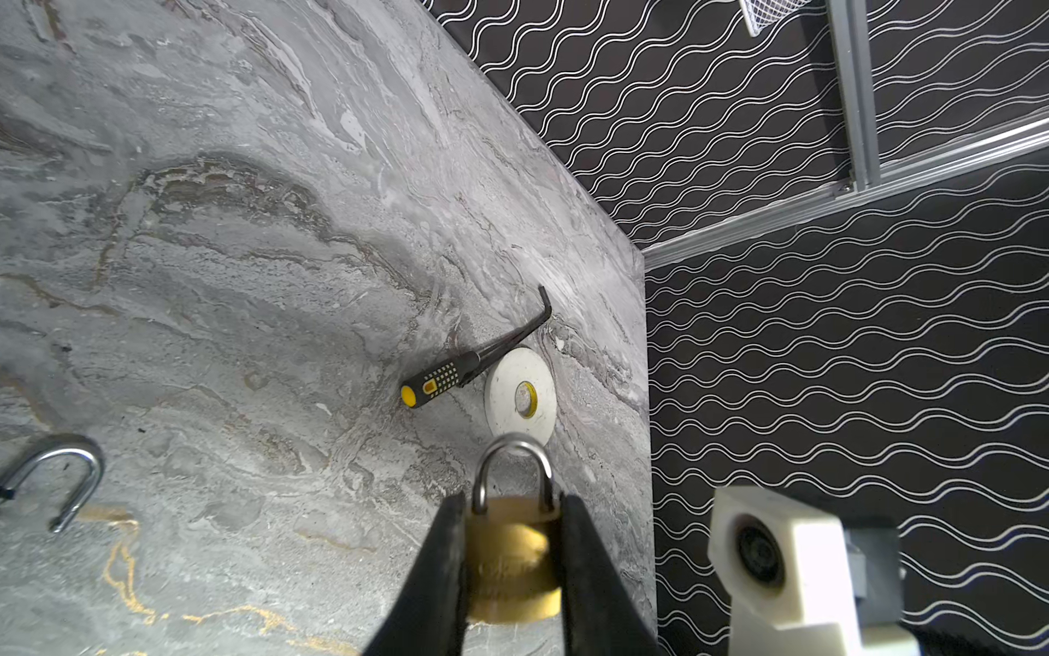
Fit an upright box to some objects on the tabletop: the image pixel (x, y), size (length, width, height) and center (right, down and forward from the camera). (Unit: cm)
1. black yellow hex key: [460, 369]; [20.7, 4.5, 2.8]; [-4.8, 2.2, 40.2] cm

